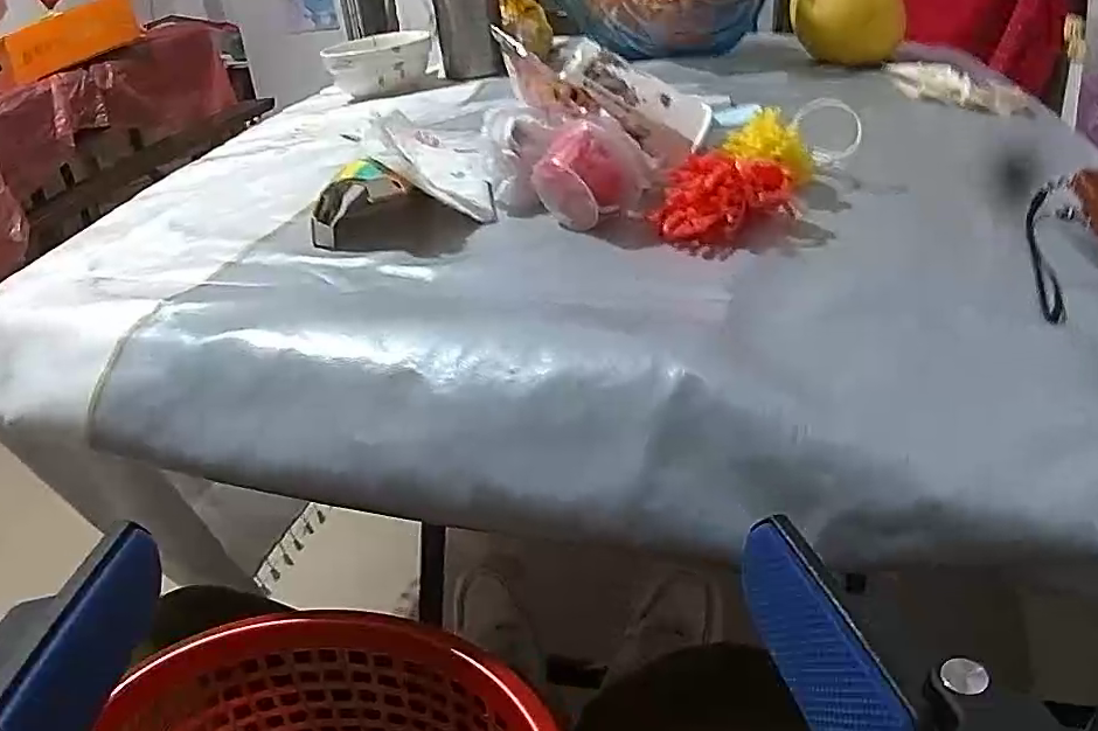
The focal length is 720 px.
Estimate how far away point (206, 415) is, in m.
0.281
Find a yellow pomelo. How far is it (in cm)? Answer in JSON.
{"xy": [849, 8], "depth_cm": 60.9}
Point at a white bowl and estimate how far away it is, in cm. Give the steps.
Position in the image: (380, 63)
Edges: (328, 74), (430, 58)
Apparent span = sqrt((430 - 328)^2 + (74 - 58)^2) = 103 px
Actual span ≈ 11.0 cm
Depth = focal length * actual span / apparent span = 720 * 11.0 / 103 = 76.9 cm
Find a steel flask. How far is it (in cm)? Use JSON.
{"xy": [461, 2], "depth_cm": 74.0}
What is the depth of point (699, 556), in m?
0.199
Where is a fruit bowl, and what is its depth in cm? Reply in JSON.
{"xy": [668, 14], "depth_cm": 67.3}
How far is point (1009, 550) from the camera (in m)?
0.150
